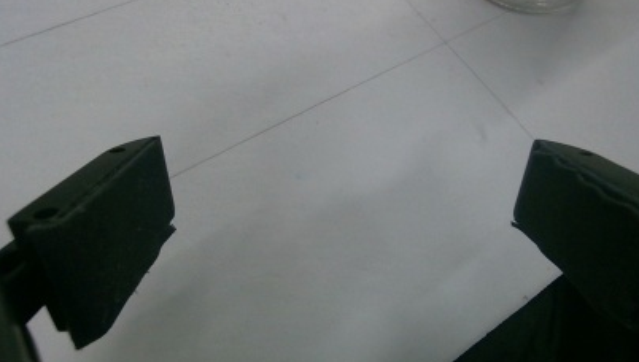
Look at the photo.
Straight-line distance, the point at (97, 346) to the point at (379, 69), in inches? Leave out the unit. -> 5.8
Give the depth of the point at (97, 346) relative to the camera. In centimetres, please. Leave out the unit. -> 10.7
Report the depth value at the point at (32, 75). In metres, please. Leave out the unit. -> 0.143
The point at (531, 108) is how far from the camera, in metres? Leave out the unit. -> 0.153
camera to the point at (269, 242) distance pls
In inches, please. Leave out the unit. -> 4.8
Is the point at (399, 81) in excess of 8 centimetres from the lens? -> yes
